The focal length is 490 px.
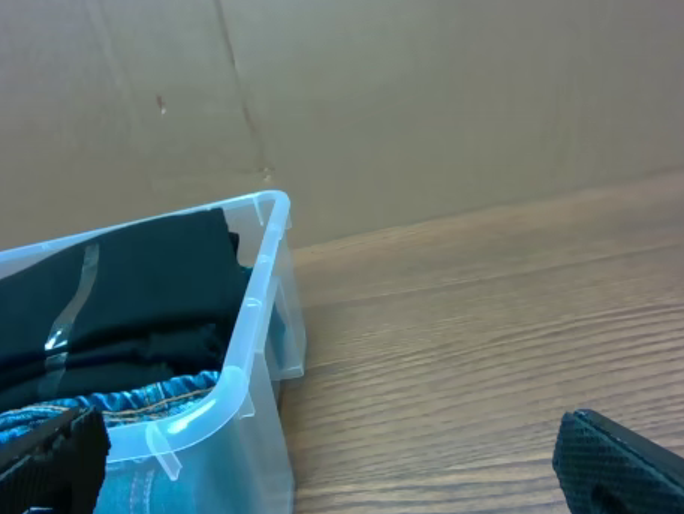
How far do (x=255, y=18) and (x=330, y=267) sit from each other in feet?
0.97

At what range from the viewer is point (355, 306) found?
487 mm

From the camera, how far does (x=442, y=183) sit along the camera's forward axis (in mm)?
619

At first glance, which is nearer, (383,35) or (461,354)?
(461,354)

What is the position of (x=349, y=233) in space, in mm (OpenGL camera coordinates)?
(10, 32, -646)

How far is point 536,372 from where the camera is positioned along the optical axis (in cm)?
35.5

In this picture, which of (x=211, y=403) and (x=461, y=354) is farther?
(x=461, y=354)

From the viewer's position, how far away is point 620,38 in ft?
1.80

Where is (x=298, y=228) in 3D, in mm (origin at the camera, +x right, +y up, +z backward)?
(-58, 38, -646)

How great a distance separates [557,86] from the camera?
571 millimetres

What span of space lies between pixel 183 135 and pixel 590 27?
1.610 ft

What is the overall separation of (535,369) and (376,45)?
393mm

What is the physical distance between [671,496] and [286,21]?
0.58 metres

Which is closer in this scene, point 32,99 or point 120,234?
point 120,234

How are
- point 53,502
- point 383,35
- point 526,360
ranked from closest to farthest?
point 53,502
point 526,360
point 383,35

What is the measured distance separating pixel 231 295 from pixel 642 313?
1.043 ft

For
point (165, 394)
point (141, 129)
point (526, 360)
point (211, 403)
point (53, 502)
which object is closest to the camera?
point (53, 502)

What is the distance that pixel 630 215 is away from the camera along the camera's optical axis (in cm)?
52.9

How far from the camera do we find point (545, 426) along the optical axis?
1.024ft

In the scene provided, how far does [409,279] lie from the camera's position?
512 mm

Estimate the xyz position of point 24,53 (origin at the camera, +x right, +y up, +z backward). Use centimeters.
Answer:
(-37.3, 23.9, -55.6)

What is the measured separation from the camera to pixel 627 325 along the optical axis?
377 mm

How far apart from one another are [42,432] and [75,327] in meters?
0.26
